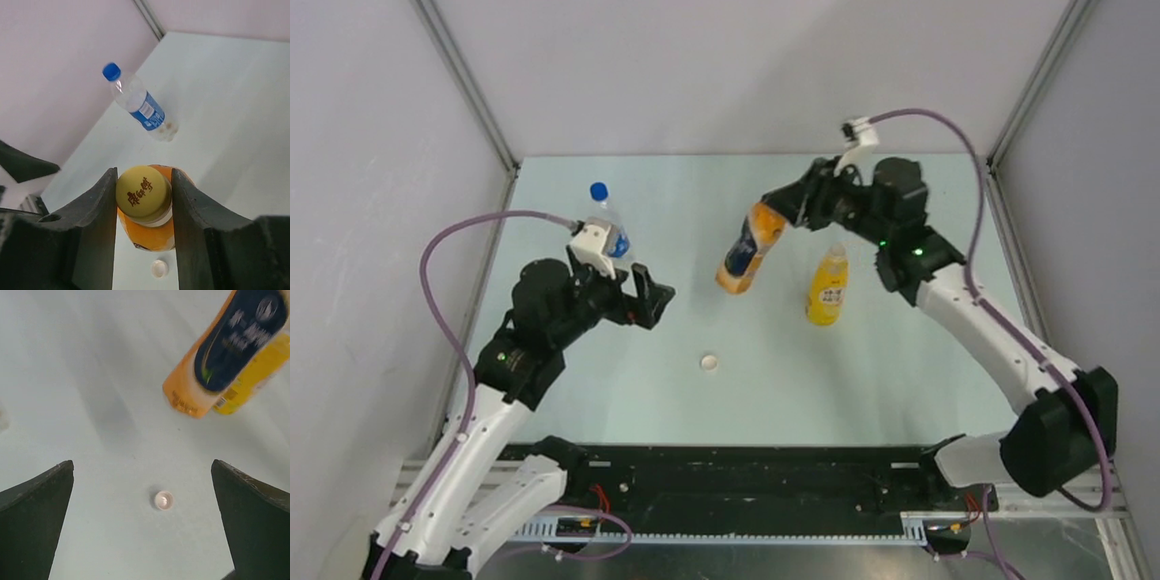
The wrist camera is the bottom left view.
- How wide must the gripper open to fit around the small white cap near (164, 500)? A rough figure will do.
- 3cm
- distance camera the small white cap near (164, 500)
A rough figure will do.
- 39cm
